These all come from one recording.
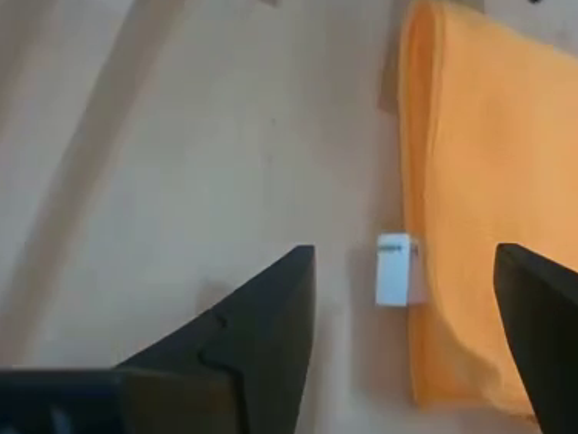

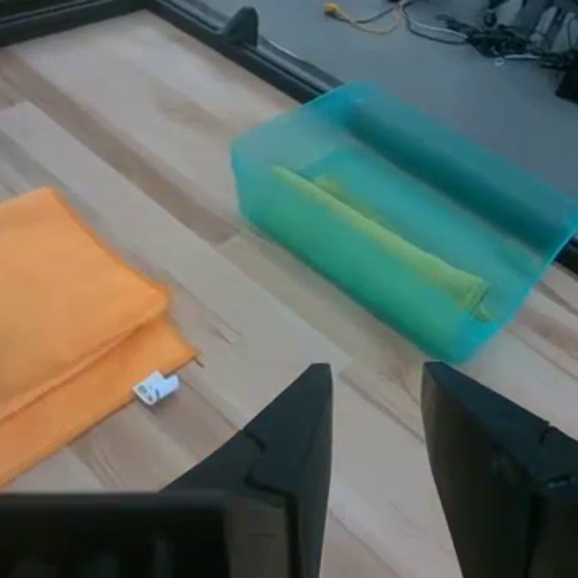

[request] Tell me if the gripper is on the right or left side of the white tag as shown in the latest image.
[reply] right
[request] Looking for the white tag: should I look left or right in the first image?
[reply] right
